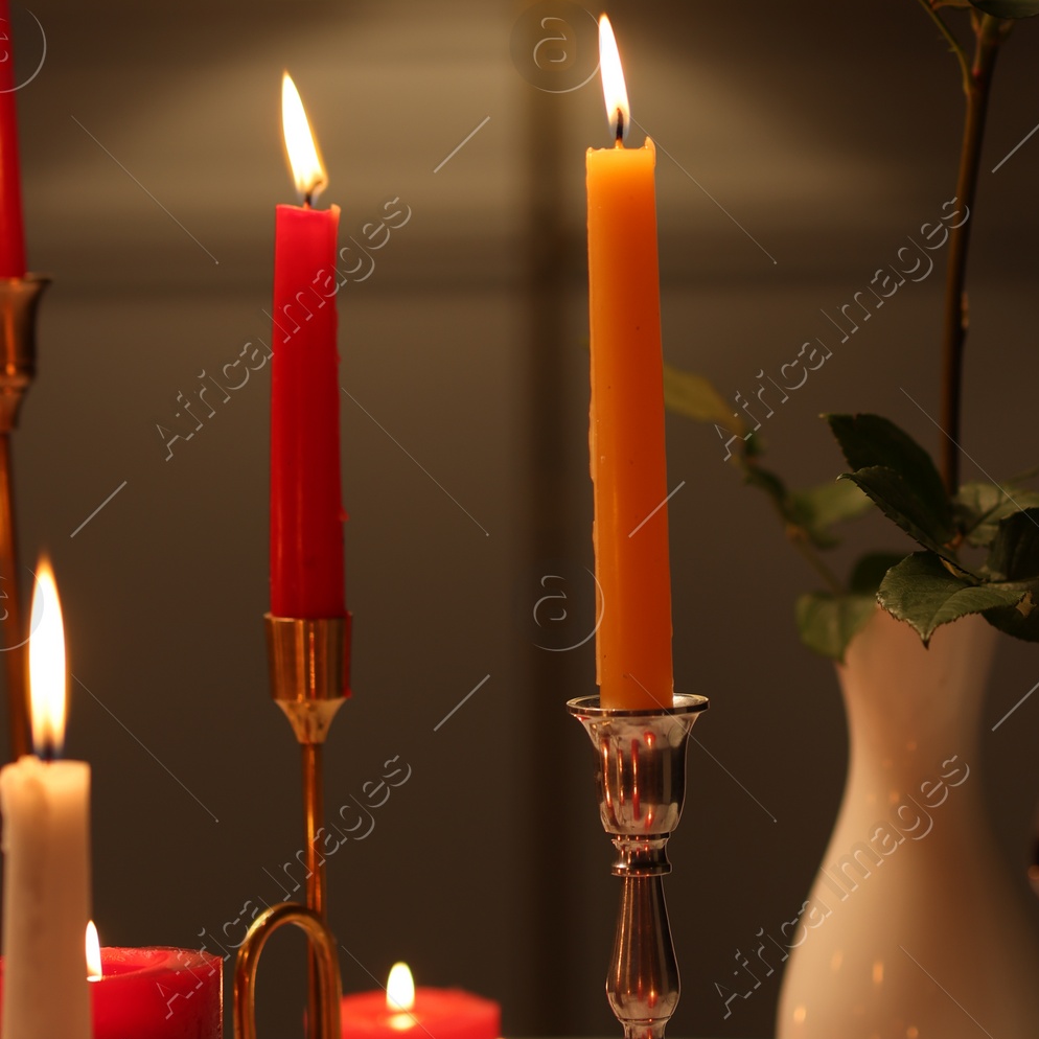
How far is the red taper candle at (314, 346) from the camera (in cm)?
212.0
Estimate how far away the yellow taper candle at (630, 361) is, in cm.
207.2
